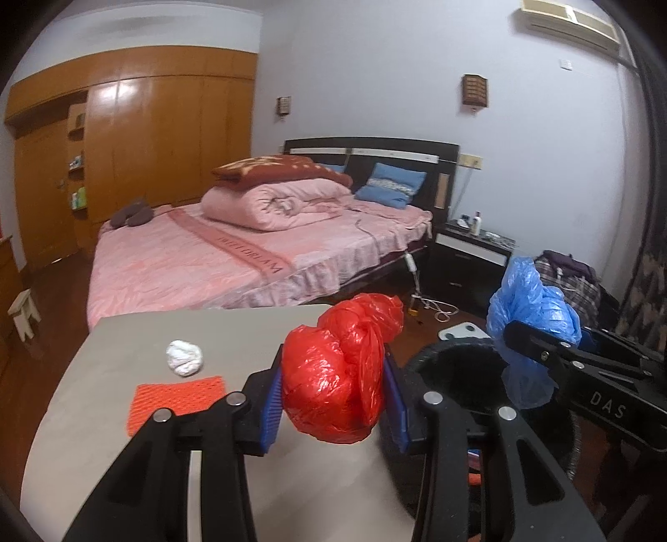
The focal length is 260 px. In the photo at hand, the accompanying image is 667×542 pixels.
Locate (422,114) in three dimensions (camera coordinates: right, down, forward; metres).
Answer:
(0.667, -1.278, 1.536)

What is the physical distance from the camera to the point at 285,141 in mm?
2533

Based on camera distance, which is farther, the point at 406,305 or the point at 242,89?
the point at 242,89

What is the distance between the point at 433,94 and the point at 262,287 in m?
1.824

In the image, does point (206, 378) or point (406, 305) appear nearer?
point (206, 378)

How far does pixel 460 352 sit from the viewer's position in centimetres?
39.5

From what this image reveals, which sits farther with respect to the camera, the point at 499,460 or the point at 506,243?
the point at 506,243

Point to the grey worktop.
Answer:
[121, 415]

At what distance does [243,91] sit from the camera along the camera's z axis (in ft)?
8.404

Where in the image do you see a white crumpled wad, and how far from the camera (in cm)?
[184, 357], 31.5 cm

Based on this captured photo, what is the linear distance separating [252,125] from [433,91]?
2.504 meters

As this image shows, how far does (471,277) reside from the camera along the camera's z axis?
4.456ft

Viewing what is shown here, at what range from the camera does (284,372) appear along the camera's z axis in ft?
0.319

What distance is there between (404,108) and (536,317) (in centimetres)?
208.1

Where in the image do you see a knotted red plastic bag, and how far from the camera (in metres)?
(333,387), 0.092 metres

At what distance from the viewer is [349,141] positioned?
2.009 metres

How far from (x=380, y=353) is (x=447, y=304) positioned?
5.172 ft

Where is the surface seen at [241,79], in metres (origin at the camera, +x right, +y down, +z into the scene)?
(-1.225, -2.742, 2.435)

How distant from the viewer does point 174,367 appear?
0.317m

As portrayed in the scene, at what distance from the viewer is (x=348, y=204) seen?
5.607 feet
